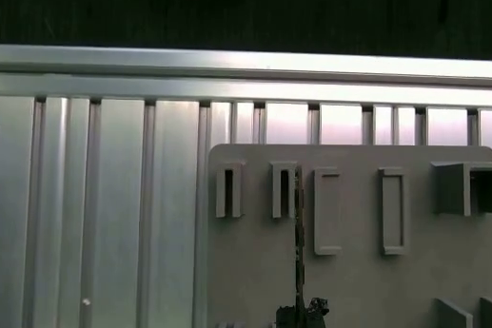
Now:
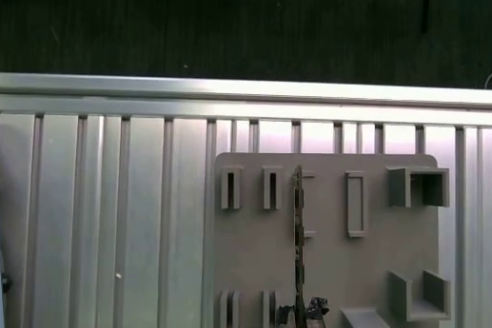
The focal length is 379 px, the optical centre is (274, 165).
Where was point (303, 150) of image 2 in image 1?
[322, 141]
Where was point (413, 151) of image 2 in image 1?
[465, 142]
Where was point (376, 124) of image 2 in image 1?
[417, 107]
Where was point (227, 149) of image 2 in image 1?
[226, 140]
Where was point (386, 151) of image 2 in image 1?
[430, 142]
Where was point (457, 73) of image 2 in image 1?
hidden
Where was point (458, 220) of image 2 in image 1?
out of view
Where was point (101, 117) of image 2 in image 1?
[63, 99]
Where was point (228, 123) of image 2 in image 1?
[227, 106]
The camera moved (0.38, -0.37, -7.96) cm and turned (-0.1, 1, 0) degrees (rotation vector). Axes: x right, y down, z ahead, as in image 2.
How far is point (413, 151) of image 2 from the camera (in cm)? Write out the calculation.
Same point in image 1: (465, 142)
Lens distortion: small
With the camera's turn undone = (465, 142) rotated by (0.1, -1, 0) degrees = (457, 142)
Parallax in x = 457 − 413 = 44 px
Pixels from centre = 457 − 274 = 183 px
Depth = (focal length × move right − pixels from centre × move ahead) / parallax = (379 × 0.38 − 183 × (-7.96)) / 44 = (144.02 − (-1456.68)) / 44 = 1600.7 / 44 = 36.4 cm
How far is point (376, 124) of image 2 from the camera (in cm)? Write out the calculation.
Same point in image 1: (417, 107)
Lens distortion: small
With the camera's turn undone = (417, 107) rotated by (0.1, -1, 0) degrees = (410, 107)
Parallax in x = 410 − 376 = 34 px
Pixels from centre = 410 − 274 = 136 px
Depth = (focal length × move right − pixels from centre × move ahead) / parallax = (379 × 0.38 − 136 × (-7.96)) / 34 = (144.02 − (-1082.56)) / 34 = 1226.58 / 34 = 36.1 cm
